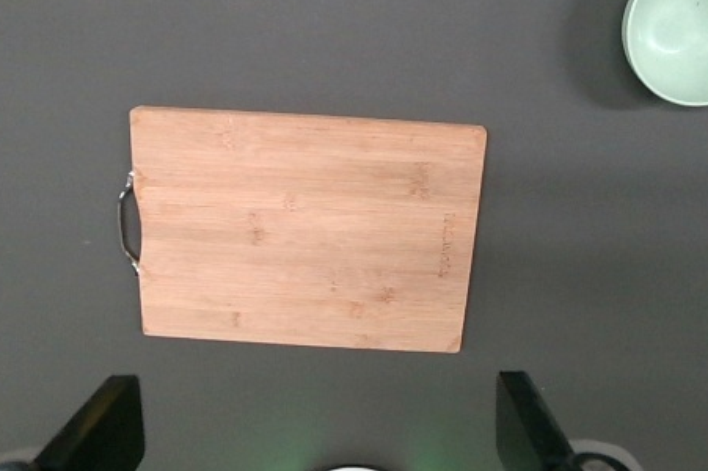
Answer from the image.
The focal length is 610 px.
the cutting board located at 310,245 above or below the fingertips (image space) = Above
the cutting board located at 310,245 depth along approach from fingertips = 0.435 meters
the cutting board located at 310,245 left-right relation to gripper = Left
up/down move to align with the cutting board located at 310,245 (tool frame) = Down: 0.038 meters
